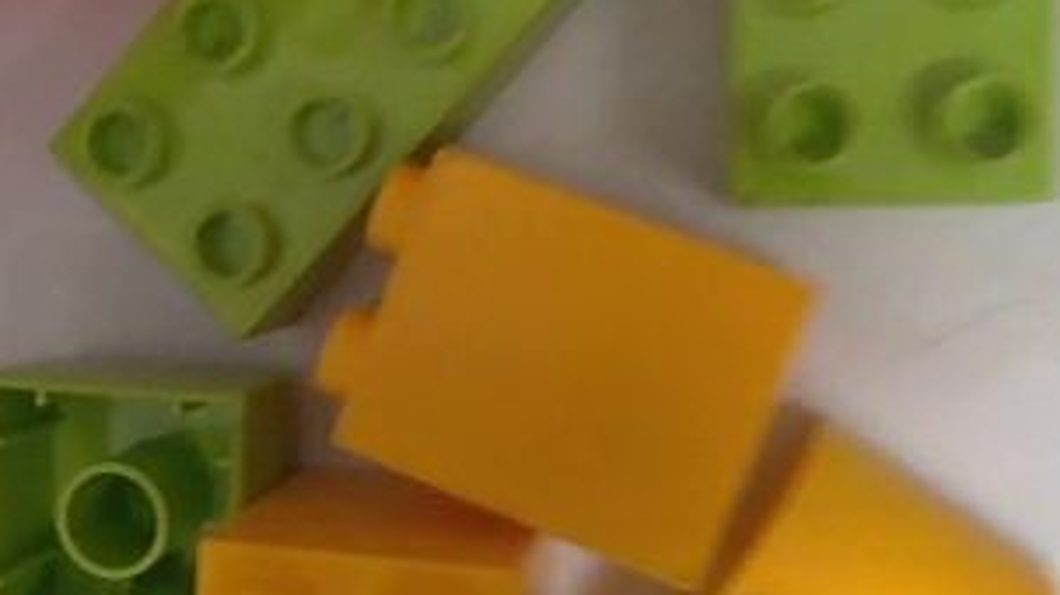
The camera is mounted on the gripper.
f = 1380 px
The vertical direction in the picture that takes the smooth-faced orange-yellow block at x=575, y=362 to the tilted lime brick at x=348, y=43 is up.
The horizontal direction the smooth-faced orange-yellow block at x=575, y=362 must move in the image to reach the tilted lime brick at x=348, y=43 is left.
